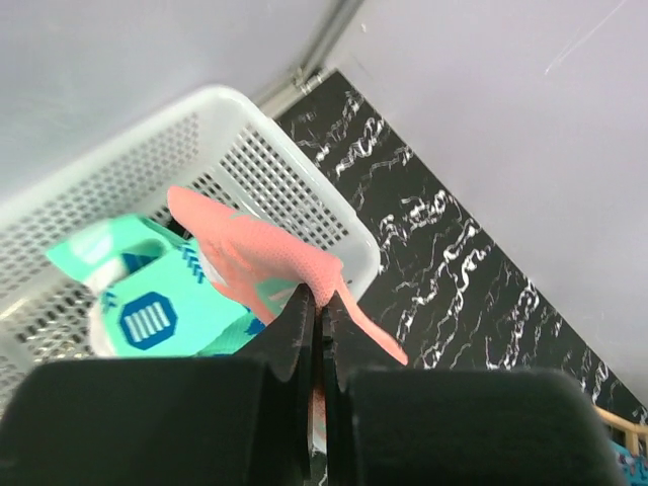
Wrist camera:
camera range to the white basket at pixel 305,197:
44.5 cm
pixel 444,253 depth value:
62.6 cm
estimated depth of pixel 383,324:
53.9 cm
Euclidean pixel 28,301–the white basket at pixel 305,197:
28.7 cm
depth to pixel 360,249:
43.5 cm
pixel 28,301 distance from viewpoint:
36.5 cm
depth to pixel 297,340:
8.7 cm
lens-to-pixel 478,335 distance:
61.0 cm
